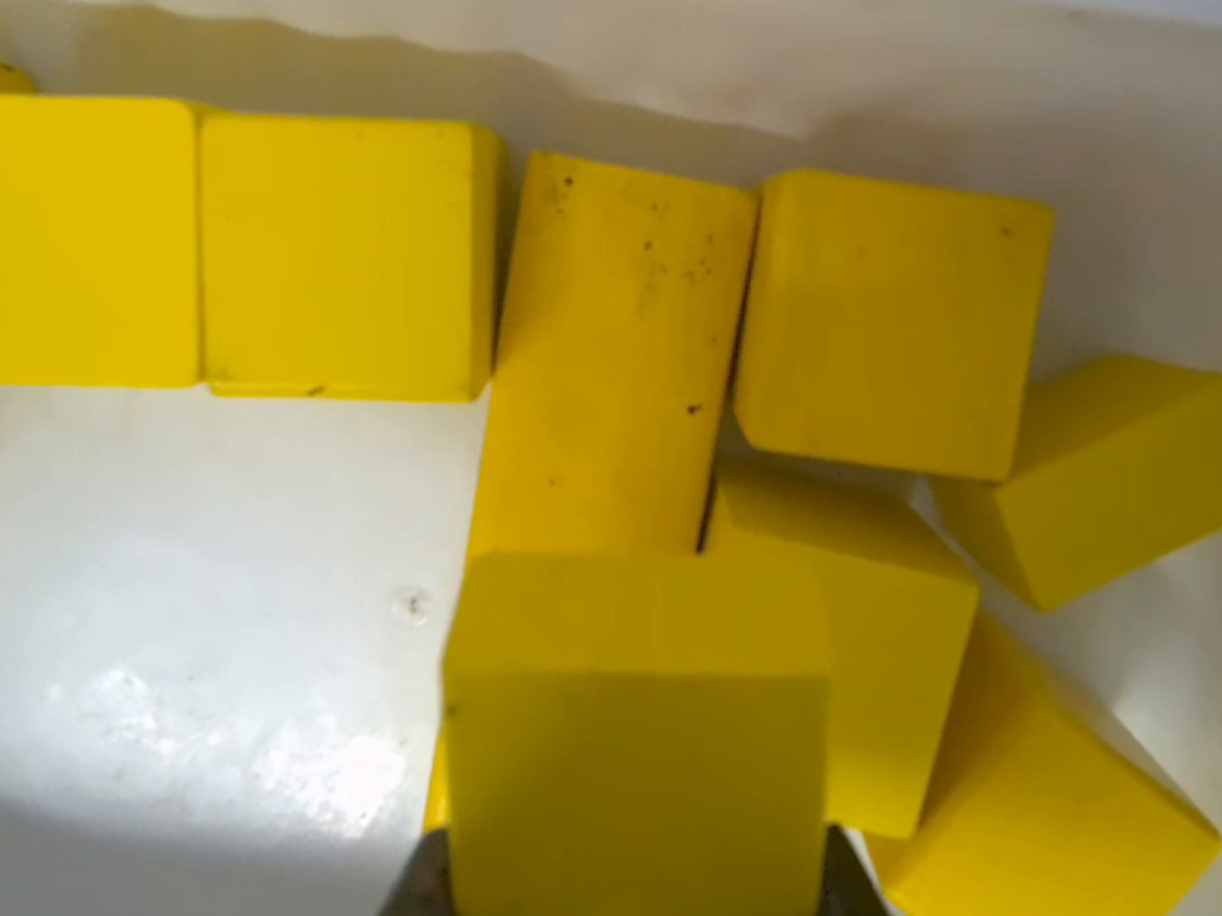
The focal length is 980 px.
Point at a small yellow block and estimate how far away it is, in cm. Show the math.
Location: (896, 293)
Opposite edges: (748, 305), (1031, 345)
Size in pixels = sqrt((1031 - 748)^2 + (345 - 305)^2) = 286 px
Physical size ≈ 3.2 cm
Distance from the camera = focal length * physical size / size in pixels = 980 * 3.2 / 286 = 11.0 cm
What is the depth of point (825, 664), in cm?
7.1
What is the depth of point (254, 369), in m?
0.11
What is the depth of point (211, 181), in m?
0.11
